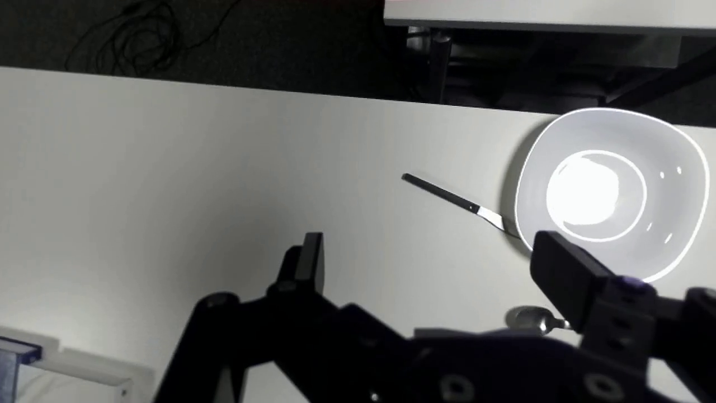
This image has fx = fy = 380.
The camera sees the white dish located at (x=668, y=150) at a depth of 18.9 inches.
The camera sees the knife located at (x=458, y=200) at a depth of 21.2 inches.
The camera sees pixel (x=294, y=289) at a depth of 4.5 inches.
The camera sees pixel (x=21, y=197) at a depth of 27.0 inches.
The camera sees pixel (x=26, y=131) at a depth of 27.0 inches.
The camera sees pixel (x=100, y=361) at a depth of 25.8 inches.
